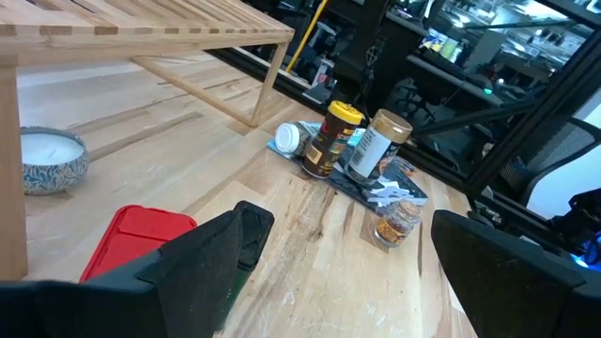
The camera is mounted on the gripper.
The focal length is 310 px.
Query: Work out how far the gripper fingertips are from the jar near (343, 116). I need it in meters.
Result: 0.320
